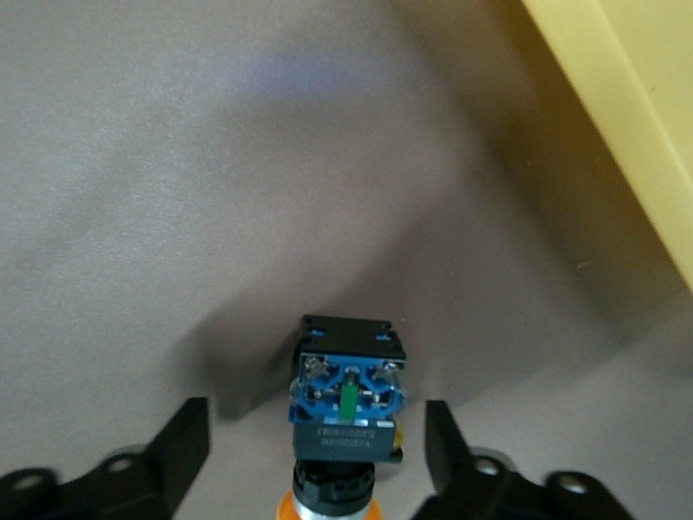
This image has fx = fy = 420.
**Give the pixel coordinates of a blocky yellow-capped button.**
[347, 406]

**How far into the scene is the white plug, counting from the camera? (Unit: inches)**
not in view

